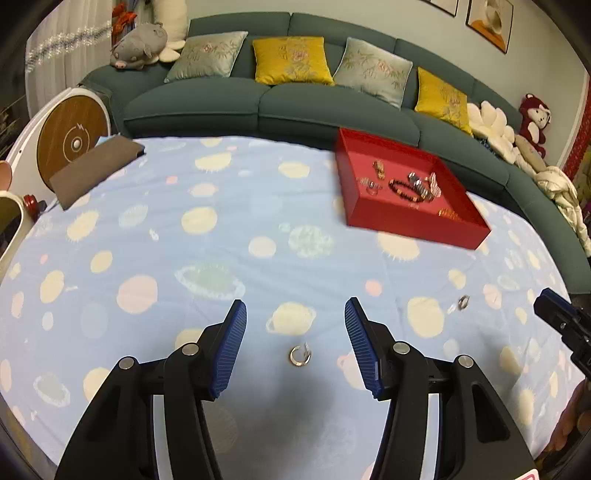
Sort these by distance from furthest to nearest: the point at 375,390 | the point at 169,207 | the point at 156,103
1. the point at 156,103
2. the point at 169,207
3. the point at 375,390

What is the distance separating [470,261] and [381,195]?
182 mm

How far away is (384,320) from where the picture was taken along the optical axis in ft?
0.670

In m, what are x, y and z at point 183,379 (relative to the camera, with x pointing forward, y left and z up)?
(0.060, 0.038, -0.044)

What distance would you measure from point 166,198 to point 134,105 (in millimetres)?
973

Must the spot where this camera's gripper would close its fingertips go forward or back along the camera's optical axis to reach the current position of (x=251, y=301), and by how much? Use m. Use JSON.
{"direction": "forward", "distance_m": 0.070}

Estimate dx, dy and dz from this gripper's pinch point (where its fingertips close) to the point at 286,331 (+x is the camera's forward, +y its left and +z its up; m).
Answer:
(0.056, 0.009, -0.037)

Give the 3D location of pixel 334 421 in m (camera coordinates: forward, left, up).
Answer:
(0.139, -0.030, -0.135)

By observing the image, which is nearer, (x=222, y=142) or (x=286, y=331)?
(x=286, y=331)

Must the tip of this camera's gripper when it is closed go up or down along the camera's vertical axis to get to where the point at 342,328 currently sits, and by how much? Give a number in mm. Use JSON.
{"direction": "down", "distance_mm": 38}

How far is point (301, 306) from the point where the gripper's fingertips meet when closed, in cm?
7.7

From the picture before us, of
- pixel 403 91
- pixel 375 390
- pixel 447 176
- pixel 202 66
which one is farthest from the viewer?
pixel 403 91

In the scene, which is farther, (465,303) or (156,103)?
(156,103)

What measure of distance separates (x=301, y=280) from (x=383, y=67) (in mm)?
1329

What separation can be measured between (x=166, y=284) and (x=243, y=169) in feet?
0.716

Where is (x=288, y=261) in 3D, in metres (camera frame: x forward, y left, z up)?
(0.237, 0.009, -0.013)

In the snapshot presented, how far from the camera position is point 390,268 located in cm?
24.9

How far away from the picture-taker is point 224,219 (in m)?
0.263

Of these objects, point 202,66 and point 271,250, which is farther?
point 202,66

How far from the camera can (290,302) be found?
0.206 meters

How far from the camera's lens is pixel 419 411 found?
45 millimetres

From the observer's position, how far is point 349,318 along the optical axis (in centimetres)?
11.2

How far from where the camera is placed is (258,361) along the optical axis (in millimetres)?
166

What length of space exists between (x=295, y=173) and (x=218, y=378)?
0.324 metres

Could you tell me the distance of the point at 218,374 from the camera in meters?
0.072

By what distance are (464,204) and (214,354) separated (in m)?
0.437

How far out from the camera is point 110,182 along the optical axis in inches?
11.22
